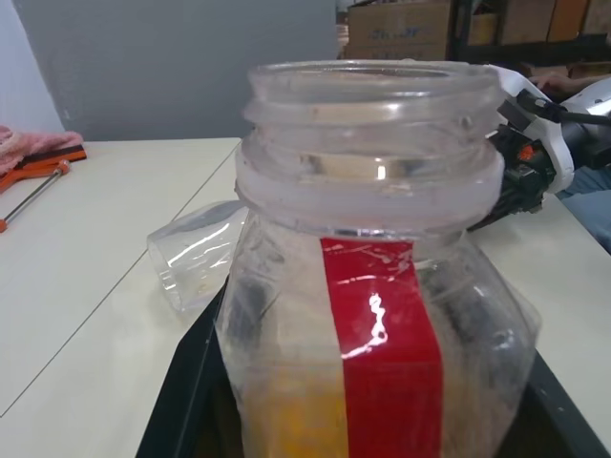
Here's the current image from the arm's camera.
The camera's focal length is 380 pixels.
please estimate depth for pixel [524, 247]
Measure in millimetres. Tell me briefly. Looks like 308 mm.
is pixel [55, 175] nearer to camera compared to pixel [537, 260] nope
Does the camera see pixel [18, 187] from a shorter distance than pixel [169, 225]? nope
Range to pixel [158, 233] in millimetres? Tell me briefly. Roughly 260 mm from the viewpoint.
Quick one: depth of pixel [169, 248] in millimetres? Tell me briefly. Estimated at 251 mm.
